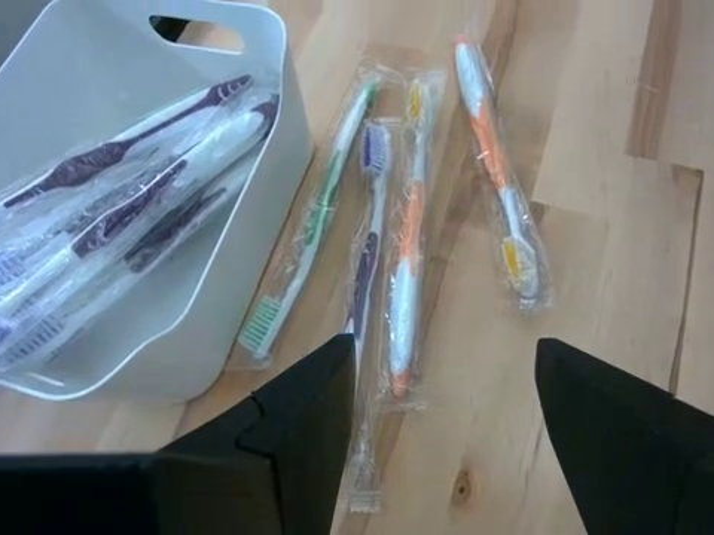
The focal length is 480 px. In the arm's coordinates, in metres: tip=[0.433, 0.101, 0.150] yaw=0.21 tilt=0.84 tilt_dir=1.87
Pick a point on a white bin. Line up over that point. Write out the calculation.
White bin: pixel (219, 296)
Going straight down, the gripper lands at: (451, 444)
Error right in the picture ≈ -0.104 m
Error up in the picture ≈ 0.060 m
Picture right, in the arm's axes = (cos(yaw), sin(yaw)) = (cos(0.21), sin(0.21)) = (0.978, 0.208)
Picture up, in the arm's axes = (-sin(yaw), cos(yaw)) = (-0.208, 0.978)
Move = error right · picture right + error up · picture up = -0.104 · (0.978, 0.208) + 0.060 · (-0.208, 0.978) = (-0.114, 0.037) m
Target = tip + move = (0.433, 0.101) + (-0.114, 0.037) = (0.319, 0.138) m
Distance to move = √((-0.114)² + 0.037²) = 0.120 m
Lined up before moving (within 0.02 m)? 0.120 ≥ 0.02, so no
